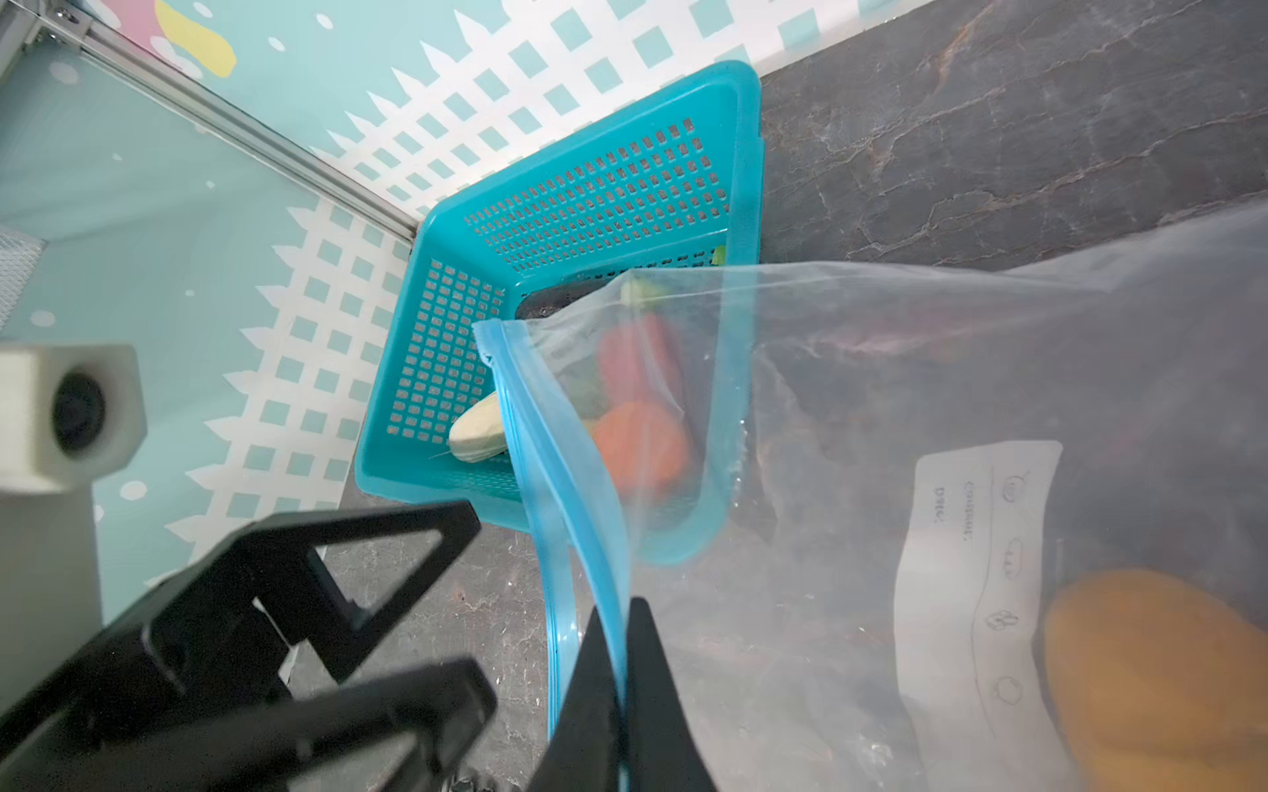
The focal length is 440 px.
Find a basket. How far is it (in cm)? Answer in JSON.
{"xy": [644, 191], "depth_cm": 34.5}
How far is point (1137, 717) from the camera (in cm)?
16.2
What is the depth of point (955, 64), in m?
0.29
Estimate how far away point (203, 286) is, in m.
0.57
